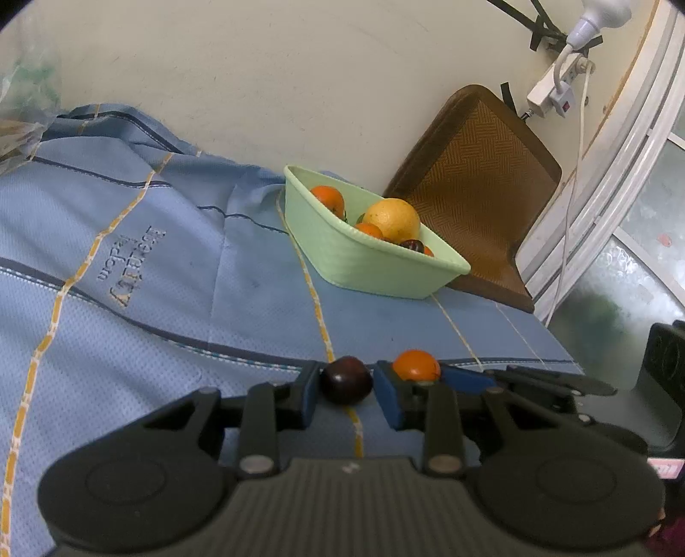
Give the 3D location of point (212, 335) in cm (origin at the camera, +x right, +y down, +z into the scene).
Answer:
(-7.2, 2.2, 15.4)

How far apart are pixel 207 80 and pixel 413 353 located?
34.7cm

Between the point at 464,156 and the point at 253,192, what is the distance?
0.992 feet

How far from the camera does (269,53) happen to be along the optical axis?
273 millimetres

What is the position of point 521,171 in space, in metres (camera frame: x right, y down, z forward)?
(0.302, -0.214, 0.474)

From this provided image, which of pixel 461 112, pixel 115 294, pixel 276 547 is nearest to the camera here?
pixel 276 547

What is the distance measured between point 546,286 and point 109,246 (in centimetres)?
75.3

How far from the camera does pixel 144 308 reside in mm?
141

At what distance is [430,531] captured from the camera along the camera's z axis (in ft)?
0.135

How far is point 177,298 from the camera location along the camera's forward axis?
6.32 inches

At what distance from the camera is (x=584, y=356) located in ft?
1.742

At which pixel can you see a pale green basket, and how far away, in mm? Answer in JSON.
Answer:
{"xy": [377, 266], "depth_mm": 248}

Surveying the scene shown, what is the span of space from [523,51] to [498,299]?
1.351 ft

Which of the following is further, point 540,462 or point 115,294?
point 115,294

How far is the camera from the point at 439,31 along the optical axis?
298 millimetres

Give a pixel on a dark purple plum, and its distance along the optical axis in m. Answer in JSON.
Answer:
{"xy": [346, 380], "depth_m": 0.144}

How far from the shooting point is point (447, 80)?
353 millimetres

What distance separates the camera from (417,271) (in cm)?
26.9

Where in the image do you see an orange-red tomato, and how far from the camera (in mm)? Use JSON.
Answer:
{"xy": [416, 365], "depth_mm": 183}

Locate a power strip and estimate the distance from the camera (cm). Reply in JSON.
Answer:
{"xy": [552, 92], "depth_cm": 34.2}

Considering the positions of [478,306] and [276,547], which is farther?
[478,306]

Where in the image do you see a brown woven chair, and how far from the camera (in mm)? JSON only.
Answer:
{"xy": [480, 184], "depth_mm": 466}
